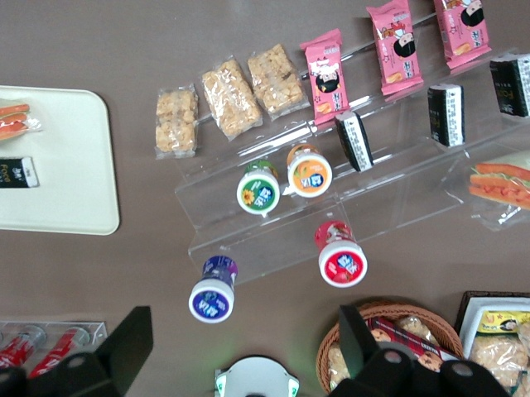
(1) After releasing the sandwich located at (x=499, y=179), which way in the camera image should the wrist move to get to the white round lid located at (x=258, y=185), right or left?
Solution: left
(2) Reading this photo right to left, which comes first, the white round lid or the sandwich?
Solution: the sandwich
